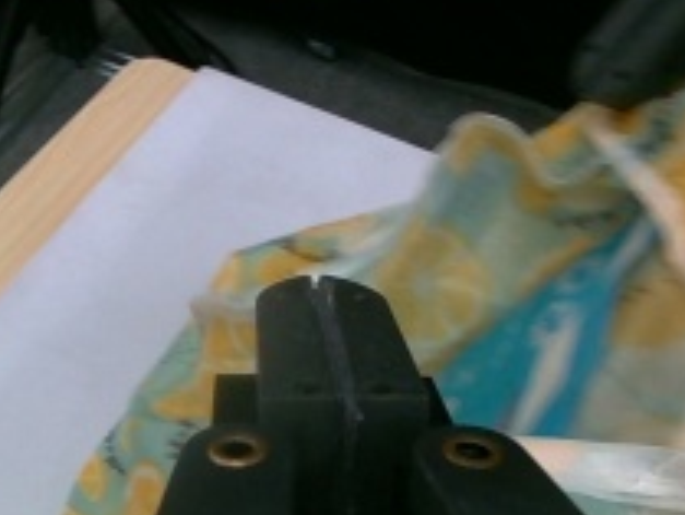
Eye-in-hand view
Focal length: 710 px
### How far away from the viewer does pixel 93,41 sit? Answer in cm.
146.6

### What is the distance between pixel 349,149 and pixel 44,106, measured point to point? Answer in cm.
106.6

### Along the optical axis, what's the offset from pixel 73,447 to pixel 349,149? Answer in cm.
15.9

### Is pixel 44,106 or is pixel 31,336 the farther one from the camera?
pixel 44,106

